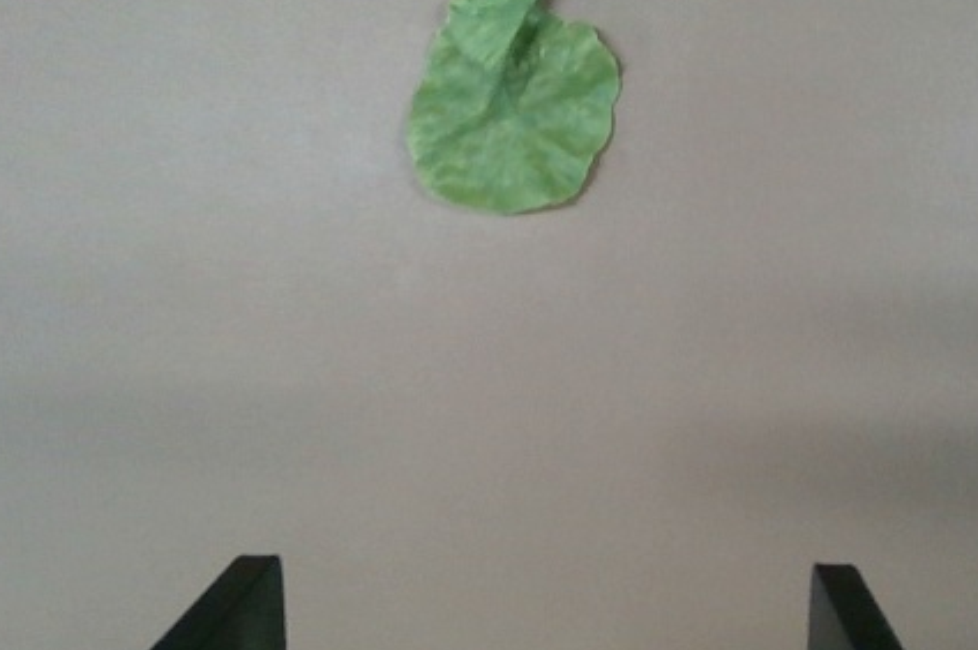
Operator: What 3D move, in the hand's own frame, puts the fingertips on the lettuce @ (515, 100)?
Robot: Left 1.4 inches; up 4.9 inches; forward 12.3 inches
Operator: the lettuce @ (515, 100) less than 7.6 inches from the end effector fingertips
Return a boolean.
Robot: False
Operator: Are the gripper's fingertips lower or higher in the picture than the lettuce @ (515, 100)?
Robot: Lower
